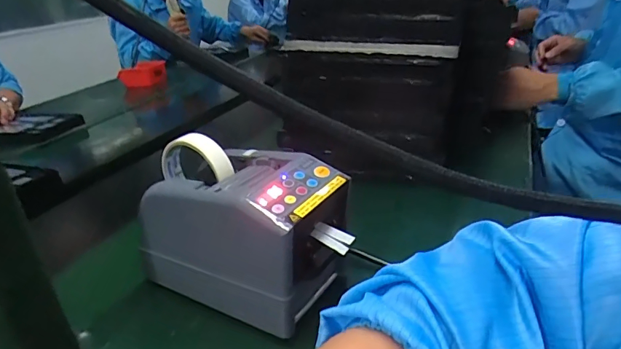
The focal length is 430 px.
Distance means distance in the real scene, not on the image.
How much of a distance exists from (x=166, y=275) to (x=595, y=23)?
1477 mm

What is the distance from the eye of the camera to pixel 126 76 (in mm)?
1446

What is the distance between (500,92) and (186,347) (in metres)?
0.707

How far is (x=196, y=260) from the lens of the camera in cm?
40.5

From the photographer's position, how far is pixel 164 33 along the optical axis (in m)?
1.760

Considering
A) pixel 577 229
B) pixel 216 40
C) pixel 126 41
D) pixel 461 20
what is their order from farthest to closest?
pixel 216 40, pixel 126 41, pixel 461 20, pixel 577 229

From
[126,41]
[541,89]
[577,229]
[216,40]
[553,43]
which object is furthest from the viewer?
[216,40]

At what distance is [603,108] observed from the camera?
2.651 feet

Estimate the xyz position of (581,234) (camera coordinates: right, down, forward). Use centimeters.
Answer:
(15.2, 3.4, 24.9)

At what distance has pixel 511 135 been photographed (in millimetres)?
927

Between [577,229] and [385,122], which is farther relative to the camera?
[385,122]

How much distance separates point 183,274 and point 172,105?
3.937ft

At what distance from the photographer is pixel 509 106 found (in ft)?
2.857

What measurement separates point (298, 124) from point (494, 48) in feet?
1.143

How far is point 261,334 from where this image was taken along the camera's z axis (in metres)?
0.380

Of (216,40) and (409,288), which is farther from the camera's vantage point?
(216,40)

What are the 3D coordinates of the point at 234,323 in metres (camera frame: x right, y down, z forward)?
(-0.070, 0.136, 0.395)

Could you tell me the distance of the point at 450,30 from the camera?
2.055 feet

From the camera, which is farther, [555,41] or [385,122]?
[555,41]

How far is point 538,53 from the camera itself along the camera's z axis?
3.612ft

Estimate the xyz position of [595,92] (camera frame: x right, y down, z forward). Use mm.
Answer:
(504, -146, 786)

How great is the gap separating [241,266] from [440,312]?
0.616 ft

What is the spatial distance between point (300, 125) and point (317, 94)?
56 mm
